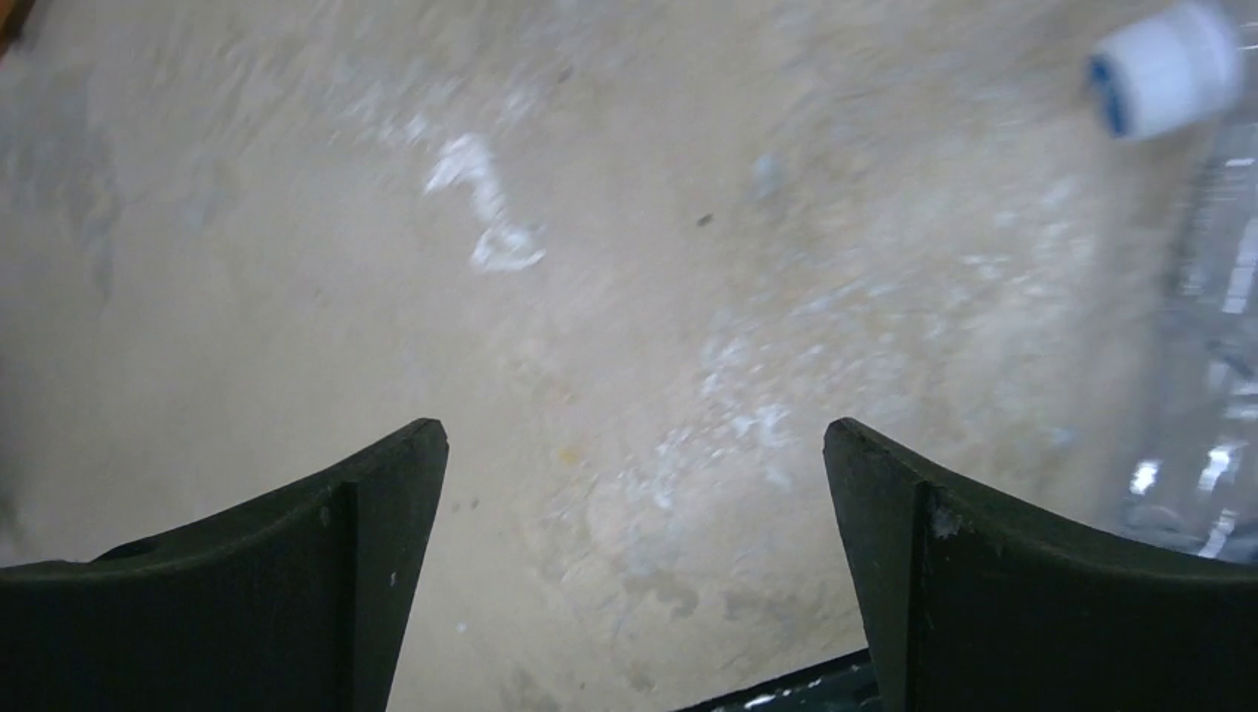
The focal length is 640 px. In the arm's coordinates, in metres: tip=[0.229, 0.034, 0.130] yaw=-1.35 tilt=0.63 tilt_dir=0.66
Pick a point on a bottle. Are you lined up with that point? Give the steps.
Bottle: at (1172, 74)
Where the gripper would land if it went straight down: (726, 310)
Gap right in the image ≈ 0.116 m
Gap up in the image ≈ 0.079 m
Image right, in the arm's axes = (cos(yaw), sin(yaw)) = (cos(-1.35), sin(-1.35)) = (0.219, -0.976)
Image up, in the arm's axes = (-sin(yaw), cos(yaw)) = (0.976, 0.219)
Move = gap right * image right + gap up * image up = 0.116 * (0.219, -0.976) + 0.079 * (0.976, 0.219) = (0.103, -0.096) m
Goal = tip + move = (0.229, 0.034) + (0.103, -0.096) = (0.332, -0.062) m
Length of the move = sqrt(0.103^2 + (-0.096)^2) = 0.141 m
Lined up (within 0.02 m)? 0.141 >= 0.02, so no
